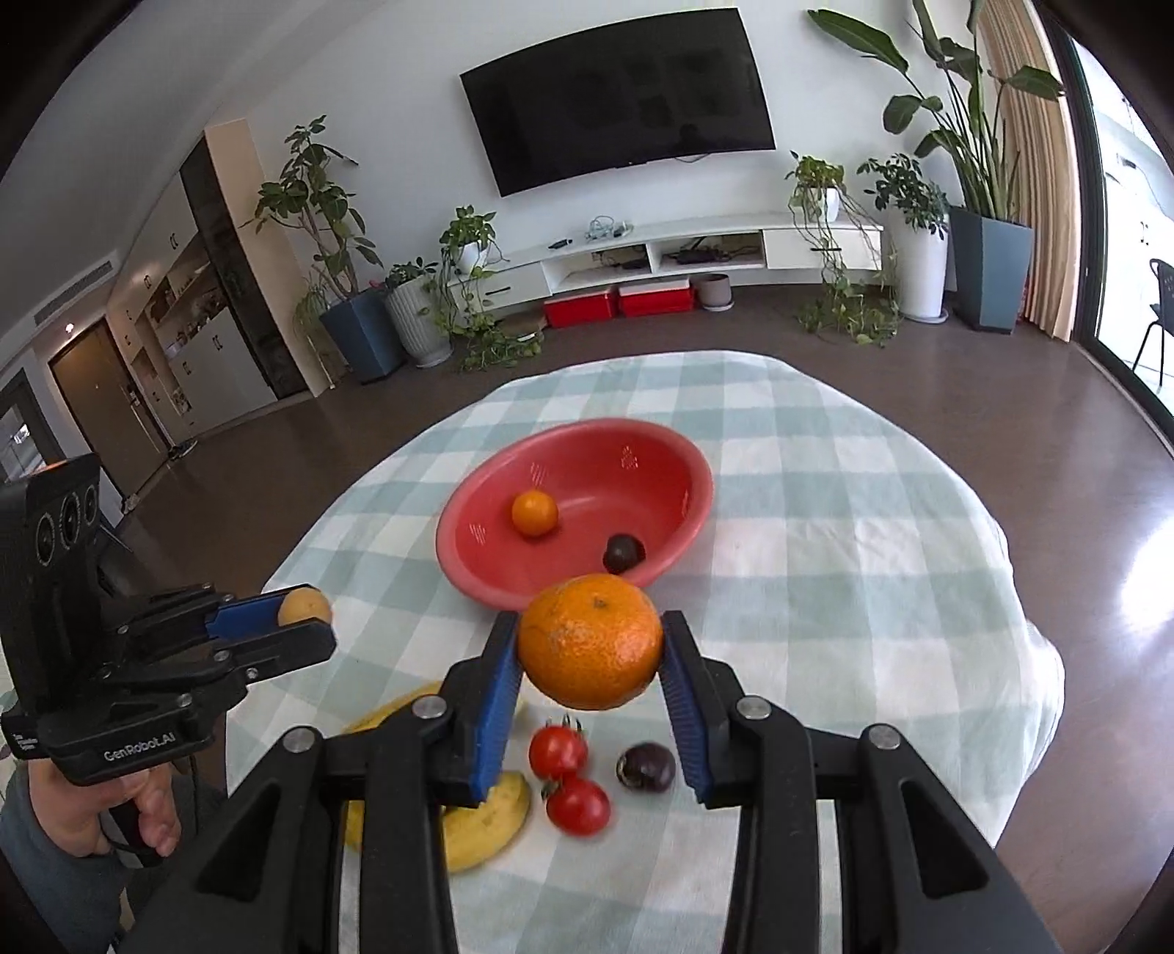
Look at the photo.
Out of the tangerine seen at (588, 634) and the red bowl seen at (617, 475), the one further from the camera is the red bowl.
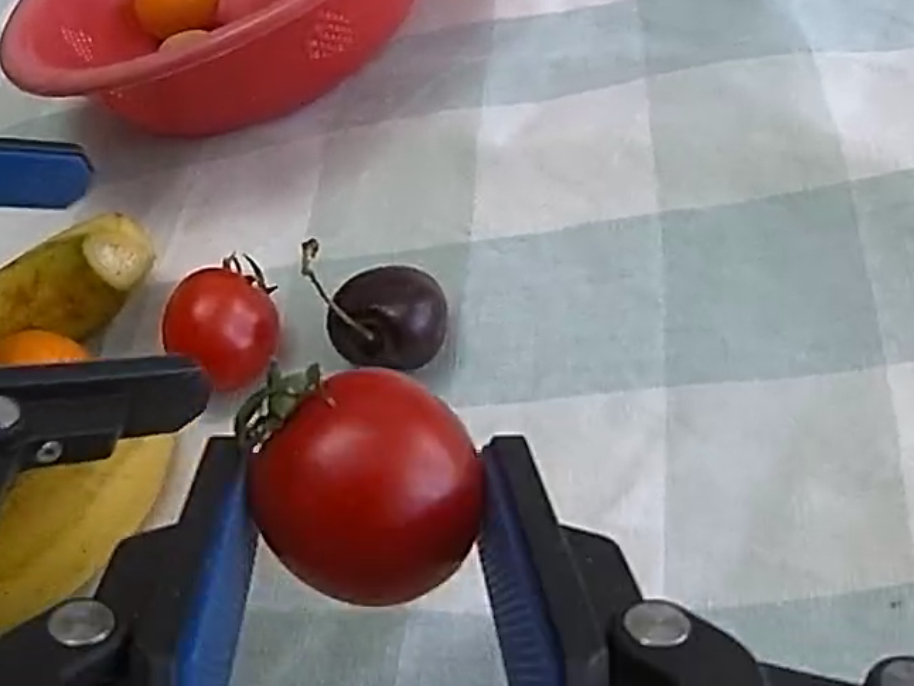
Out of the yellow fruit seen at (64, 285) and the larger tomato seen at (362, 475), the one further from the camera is the yellow fruit.
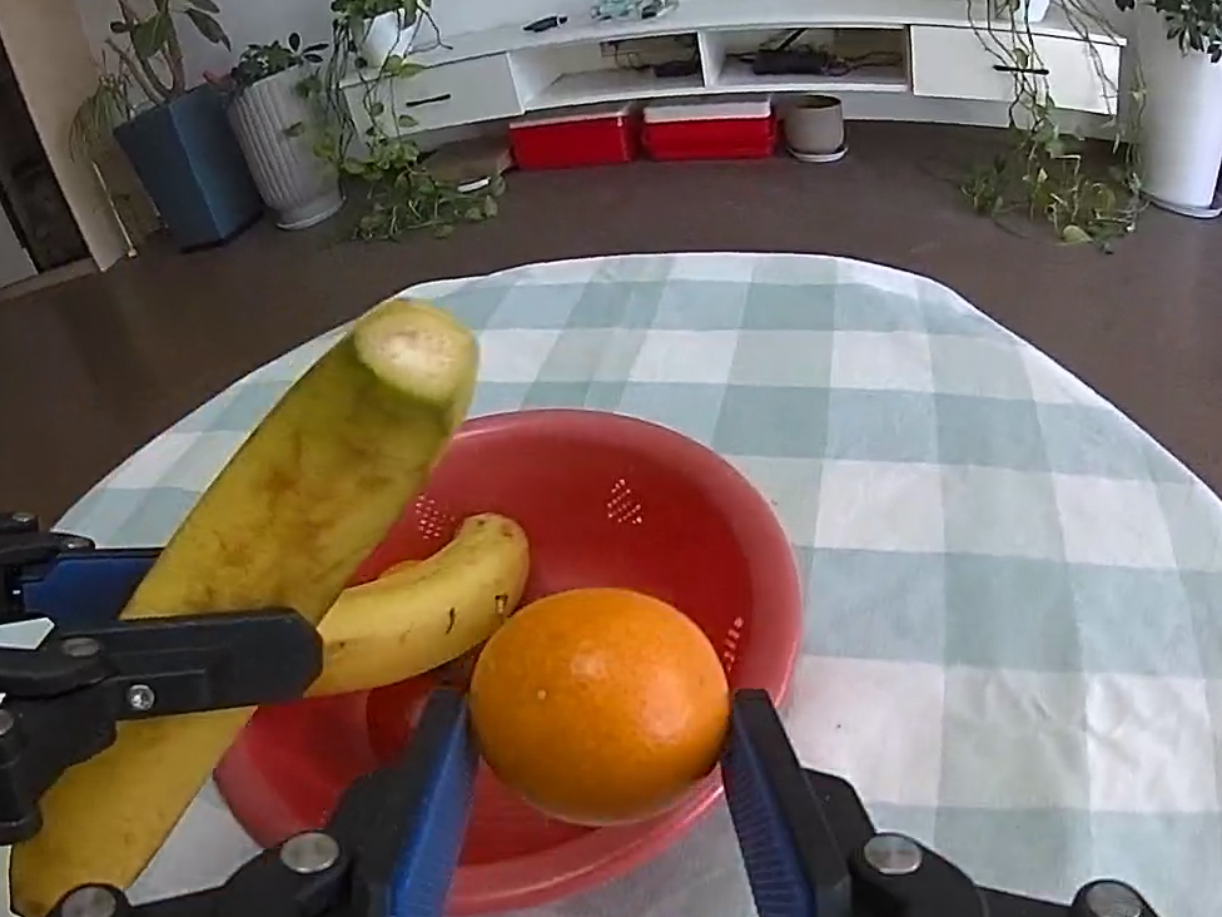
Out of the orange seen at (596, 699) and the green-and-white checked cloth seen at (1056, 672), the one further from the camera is the green-and-white checked cloth.
